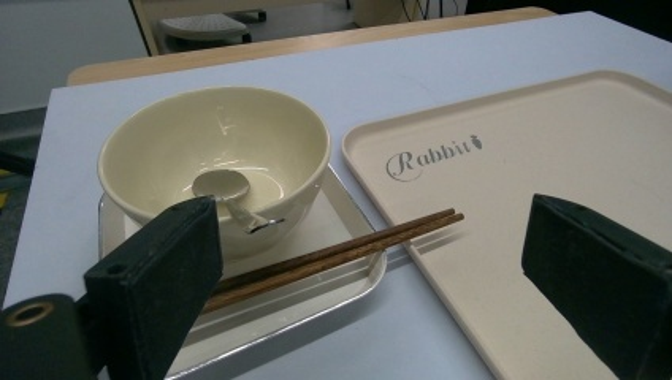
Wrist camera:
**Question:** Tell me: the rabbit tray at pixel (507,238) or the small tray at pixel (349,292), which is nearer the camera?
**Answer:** the small tray

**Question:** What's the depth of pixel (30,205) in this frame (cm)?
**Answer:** 23.7 centimeters

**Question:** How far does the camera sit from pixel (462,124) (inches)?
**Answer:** 12.9 inches

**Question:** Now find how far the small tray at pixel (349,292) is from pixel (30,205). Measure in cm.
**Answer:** 22.8 centimeters

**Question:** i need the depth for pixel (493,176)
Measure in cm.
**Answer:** 27.8 centimeters

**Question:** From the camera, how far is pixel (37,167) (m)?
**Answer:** 0.263 meters

